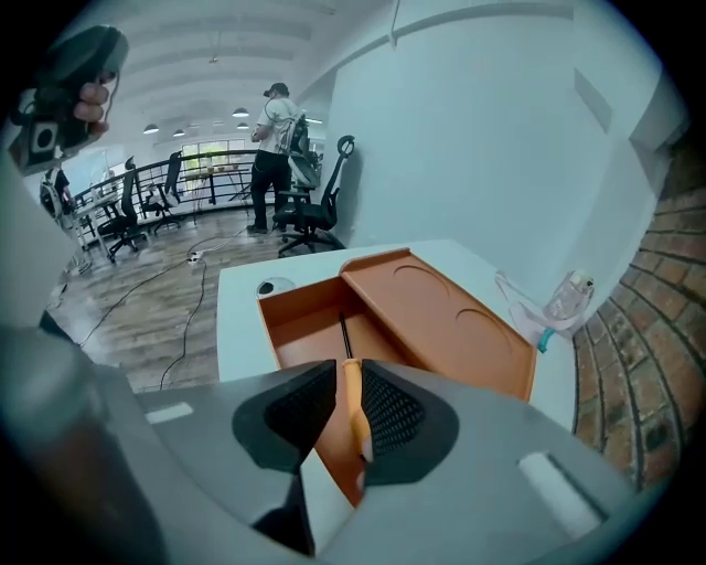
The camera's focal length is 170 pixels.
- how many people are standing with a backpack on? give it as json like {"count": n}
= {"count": 1}
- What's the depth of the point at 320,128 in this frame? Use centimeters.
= 336.3
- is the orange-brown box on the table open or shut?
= open, with the lid off to the side
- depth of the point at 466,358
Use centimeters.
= 13.6
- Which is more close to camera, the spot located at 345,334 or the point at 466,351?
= point at 466,351
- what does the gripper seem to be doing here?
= putting a screwdriver-like tool in or out of a box
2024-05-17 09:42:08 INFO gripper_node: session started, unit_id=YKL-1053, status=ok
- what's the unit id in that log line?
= the unit id is YKL-1053.
